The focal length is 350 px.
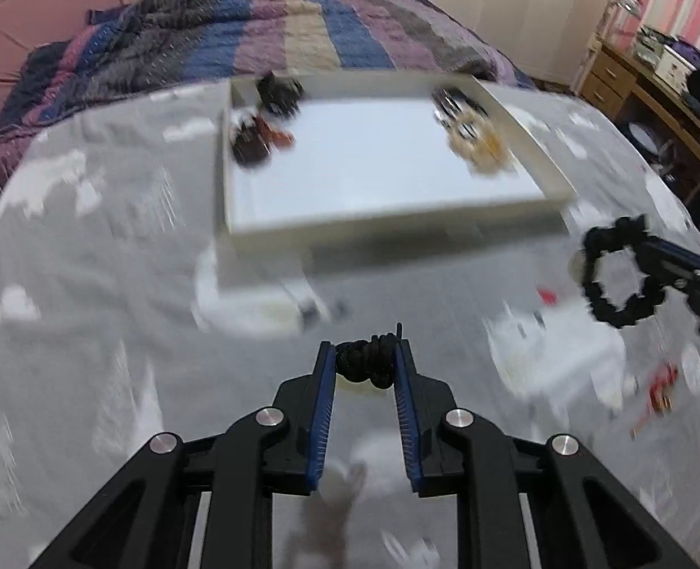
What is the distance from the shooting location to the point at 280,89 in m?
0.336

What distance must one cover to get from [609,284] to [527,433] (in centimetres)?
18.7

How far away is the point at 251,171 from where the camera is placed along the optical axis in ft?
0.995

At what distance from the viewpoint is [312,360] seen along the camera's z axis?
0.220 metres

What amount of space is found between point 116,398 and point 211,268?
12.1 centimetres

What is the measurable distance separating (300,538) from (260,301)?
6.25 inches

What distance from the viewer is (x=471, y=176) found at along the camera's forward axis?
0.333m

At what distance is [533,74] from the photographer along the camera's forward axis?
2.204 meters

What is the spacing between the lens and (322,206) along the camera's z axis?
0.289 m

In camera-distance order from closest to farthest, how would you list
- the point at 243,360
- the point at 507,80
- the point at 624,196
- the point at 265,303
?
the point at 243,360 < the point at 265,303 < the point at 624,196 < the point at 507,80

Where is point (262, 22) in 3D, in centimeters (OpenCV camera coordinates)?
(-36.4, -103.7, 108.0)

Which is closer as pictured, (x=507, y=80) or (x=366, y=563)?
(x=366, y=563)

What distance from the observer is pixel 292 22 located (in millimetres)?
1096

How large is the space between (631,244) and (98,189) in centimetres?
44.2

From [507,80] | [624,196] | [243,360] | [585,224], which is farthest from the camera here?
[507,80]

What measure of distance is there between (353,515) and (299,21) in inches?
59.93

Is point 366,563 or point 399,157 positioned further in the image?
point 399,157

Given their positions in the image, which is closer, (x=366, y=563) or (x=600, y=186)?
(x=366, y=563)

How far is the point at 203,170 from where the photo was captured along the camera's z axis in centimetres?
30.2

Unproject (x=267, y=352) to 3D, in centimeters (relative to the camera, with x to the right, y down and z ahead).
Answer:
(-5.4, 4.4, 22.0)

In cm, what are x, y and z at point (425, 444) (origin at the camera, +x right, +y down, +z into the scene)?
(1.6, 3.6, 7.1)

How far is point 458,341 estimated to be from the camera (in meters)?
0.237

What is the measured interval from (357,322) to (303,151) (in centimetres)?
18.7
